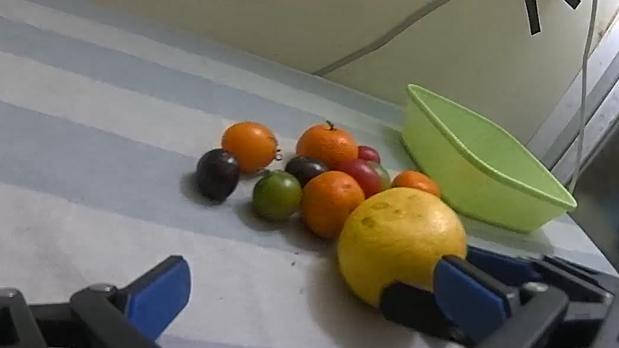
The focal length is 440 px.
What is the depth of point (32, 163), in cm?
18.4
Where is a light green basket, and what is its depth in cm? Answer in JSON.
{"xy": [489, 178], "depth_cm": 33.7}
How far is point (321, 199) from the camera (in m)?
0.242
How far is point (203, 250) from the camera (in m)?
0.202
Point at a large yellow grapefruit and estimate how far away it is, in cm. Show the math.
Location: (394, 237)
Edge pixels: (351, 290), (441, 200)
Size in pixels = sqrt((441 - 351)^2 + (290 - 200)^2) = 127 px
Actual size: about 6.4 cm
Distance from the camera = focal length * actual size / size in pixels = 440 * 6.4 / 127 = 22.2 cm
